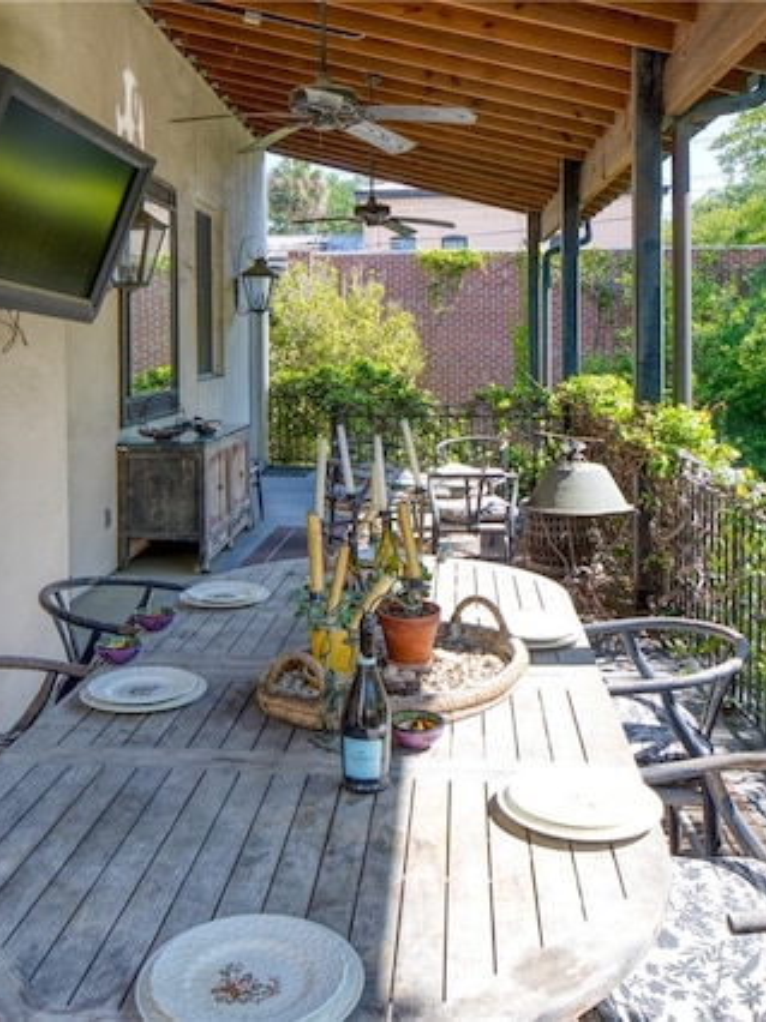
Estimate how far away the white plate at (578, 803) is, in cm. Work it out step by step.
Opposite edges: (493, 803), (662, 803)
Physical size ≈ 25.5 cm
Size in pixels = 662 - 493 = 169 px
Focal length ≈ 1120 px
Depth = focal length * physical size / size in pixels = 1120 * 25.5 / 169 = 169.0 cm
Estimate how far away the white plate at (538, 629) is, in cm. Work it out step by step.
Opposite edges: (508, 626), (580, 628)
Physical size ≈ 17.5 cm
Size in pixels = sqrt((580 - 508)^2 + (628 - 626)^2) = 72 px
Depth = focal length * physical size / size in pixels = 1120 * 17.5 / 72 = 272.2 cm
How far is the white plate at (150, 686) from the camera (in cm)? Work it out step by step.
Opposite edges: (79, 689), (207, 689)
Physical size ≈ 25.4 cm
Size in pixels = 207 - 79 = 128 px
Depth = focal length * physical size / size in pixels = 1120 * 25.4 / 128 = 222.2 cm
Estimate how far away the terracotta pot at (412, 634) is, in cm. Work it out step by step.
Opposite edges: (399, 602), (399, 666)
Physical size ≈ 13.4 cm
Size in pixels = 666 - 602 = 64 px
Depth = focal length * physical size / size in pixels = 1120 * 13.4 / 64 = 234.5 cm
